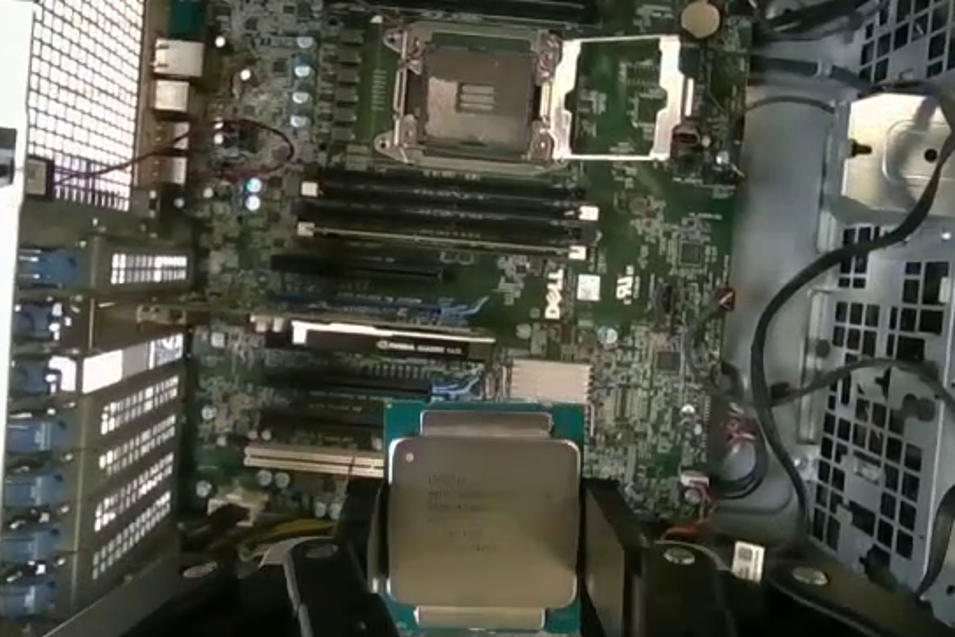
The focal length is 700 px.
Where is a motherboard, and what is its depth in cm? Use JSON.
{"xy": [465, 173], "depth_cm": 36.8}
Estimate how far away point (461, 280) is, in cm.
37.1
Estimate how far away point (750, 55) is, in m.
0.368
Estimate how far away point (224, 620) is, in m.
0.100
